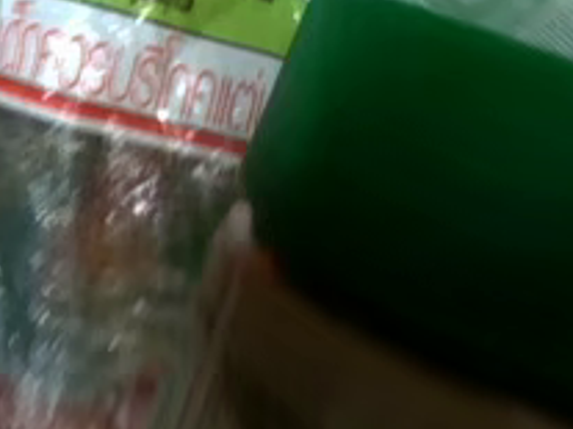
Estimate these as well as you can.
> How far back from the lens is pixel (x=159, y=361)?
~129 mm.
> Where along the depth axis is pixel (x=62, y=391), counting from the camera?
~130 mm.
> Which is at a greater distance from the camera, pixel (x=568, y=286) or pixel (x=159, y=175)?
Pixel (x=159, y=175).
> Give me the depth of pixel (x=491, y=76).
~71 mm.
